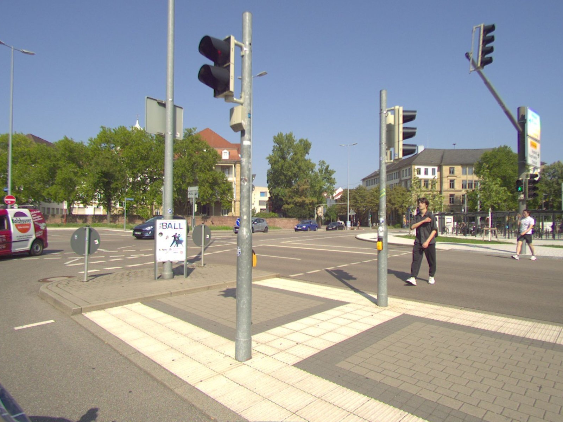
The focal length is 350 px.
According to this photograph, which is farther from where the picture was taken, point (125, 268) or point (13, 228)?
point (13, 228)

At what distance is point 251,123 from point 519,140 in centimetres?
1609

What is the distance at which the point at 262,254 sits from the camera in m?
13.6

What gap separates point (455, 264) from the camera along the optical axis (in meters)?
10.7

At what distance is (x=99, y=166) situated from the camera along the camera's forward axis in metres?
48.0

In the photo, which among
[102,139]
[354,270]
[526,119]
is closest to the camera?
[354,270]

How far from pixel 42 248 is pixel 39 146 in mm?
62374

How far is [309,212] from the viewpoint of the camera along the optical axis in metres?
79.5

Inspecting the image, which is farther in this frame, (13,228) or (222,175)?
(222,175)

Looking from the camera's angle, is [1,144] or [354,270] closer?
[354,270]

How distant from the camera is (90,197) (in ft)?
205

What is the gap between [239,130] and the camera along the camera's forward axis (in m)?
3.49

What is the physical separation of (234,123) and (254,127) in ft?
0.74

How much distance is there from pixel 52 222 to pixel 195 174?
172 ft

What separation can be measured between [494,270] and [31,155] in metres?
80.8

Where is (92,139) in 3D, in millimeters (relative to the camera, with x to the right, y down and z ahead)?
(-34286, -12710, 62361)

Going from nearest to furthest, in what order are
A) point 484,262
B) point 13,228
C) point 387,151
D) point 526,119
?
point 387,151, point 484,262, point 13,228, point 526,119

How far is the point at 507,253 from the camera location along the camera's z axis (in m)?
15.8

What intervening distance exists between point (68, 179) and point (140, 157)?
14605 mm

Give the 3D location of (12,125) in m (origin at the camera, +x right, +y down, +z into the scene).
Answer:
(-17.62, -5.43, 22.25)

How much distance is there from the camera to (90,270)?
9.42 m

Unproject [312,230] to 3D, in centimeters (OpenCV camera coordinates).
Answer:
(377, 226, 4307)

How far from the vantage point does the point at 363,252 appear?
14.3m
